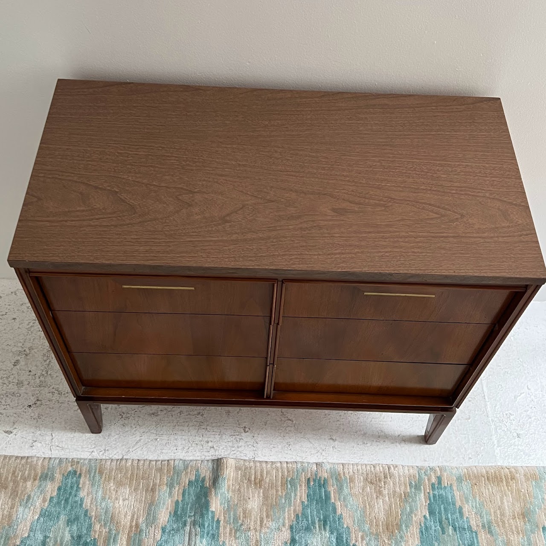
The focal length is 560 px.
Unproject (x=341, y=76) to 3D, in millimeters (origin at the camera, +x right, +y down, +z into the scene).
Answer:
(132, -378, 1083)

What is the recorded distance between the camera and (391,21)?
0.99 meters

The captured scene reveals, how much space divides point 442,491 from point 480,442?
16 centimetres

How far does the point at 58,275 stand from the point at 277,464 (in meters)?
0.68

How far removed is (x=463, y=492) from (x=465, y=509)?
0.11 ft

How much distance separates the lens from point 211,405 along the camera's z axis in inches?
46.0

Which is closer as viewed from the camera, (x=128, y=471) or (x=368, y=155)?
(x=368, y=155)

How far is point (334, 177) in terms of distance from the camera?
952mm

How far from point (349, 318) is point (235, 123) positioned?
40 cm

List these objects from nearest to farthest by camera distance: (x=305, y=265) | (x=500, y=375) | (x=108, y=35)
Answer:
(x=305, y=265) < (x=108, y=35) < (x=500, y=375)

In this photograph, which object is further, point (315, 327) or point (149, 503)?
point (149, 503)

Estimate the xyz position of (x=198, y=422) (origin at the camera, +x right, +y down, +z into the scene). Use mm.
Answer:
(-174, 352, 1327)

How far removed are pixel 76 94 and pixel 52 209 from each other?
265mm

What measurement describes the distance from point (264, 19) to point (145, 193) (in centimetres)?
38

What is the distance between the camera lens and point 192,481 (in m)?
1.24

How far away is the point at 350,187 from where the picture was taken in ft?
3.09

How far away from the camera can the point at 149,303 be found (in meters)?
0.93

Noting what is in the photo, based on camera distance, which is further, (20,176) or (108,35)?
(20,176)

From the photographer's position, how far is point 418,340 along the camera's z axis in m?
1.00

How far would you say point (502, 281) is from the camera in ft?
2.83

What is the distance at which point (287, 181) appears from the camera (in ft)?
3.09

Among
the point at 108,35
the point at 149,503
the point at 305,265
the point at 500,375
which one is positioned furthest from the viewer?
the point at 500,375

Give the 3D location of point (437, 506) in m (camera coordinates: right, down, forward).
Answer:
(0.36, 0.51, 1.23)
